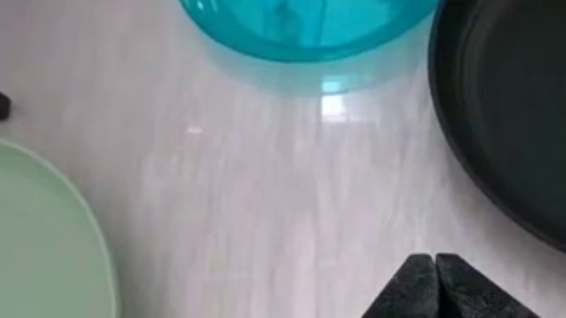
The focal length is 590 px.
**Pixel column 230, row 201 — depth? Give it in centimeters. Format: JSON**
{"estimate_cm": 27.2}

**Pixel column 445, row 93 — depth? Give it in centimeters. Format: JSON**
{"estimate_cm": 24.8}

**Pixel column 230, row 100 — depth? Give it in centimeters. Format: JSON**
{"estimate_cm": 29.6}

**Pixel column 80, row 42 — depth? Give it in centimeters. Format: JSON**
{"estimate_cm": 33.4}

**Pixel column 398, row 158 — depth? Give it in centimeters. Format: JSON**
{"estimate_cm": 26.1}

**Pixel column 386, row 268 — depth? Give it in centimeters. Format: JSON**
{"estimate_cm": 24.1}

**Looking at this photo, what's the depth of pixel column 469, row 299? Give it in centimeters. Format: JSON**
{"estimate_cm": 8.1}

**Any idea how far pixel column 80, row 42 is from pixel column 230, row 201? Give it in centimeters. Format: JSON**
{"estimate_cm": 13.1}

